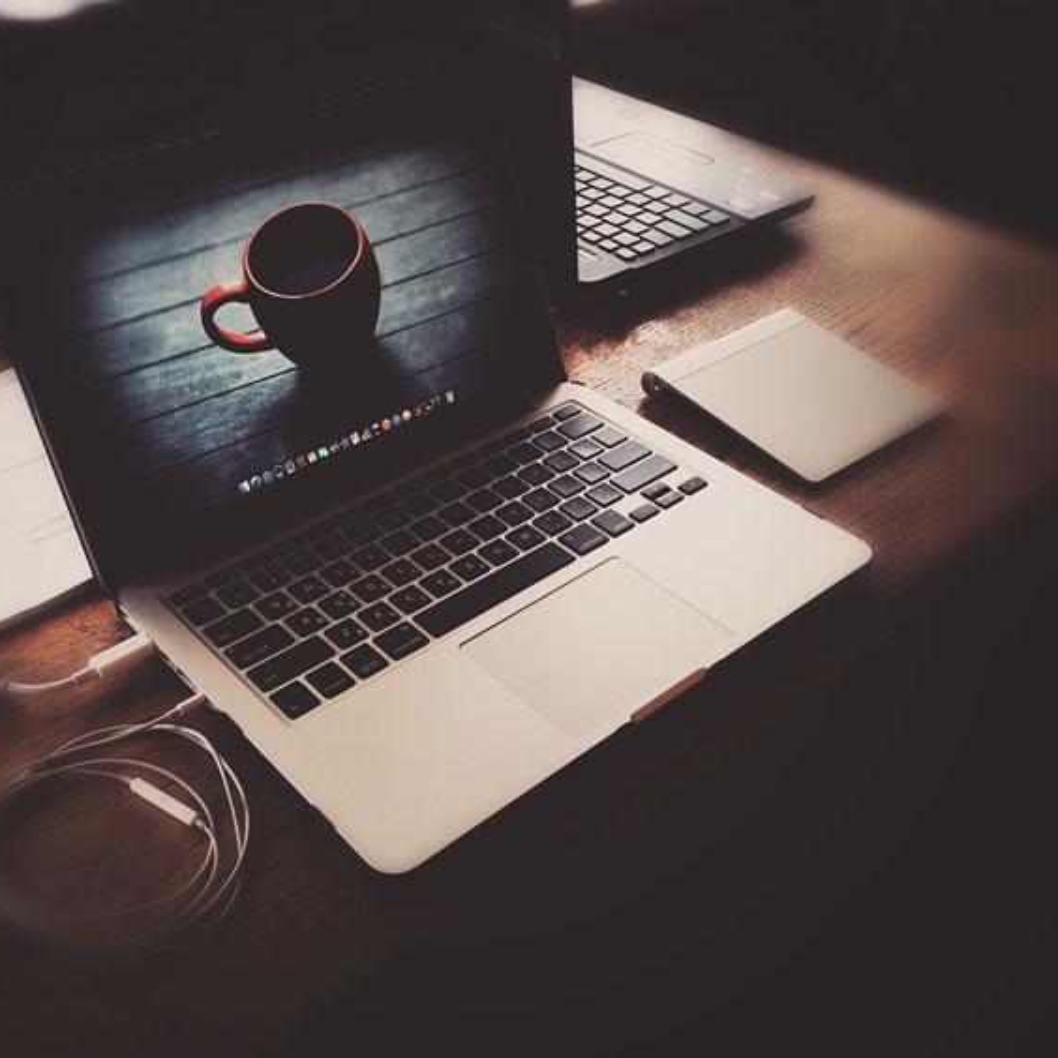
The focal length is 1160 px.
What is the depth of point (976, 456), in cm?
63.6
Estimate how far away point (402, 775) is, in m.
0.473
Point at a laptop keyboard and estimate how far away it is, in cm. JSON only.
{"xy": [428, 558], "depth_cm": 57.4}
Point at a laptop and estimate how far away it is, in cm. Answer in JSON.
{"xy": [663, 184], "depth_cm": 84.6}
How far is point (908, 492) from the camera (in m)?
0.622
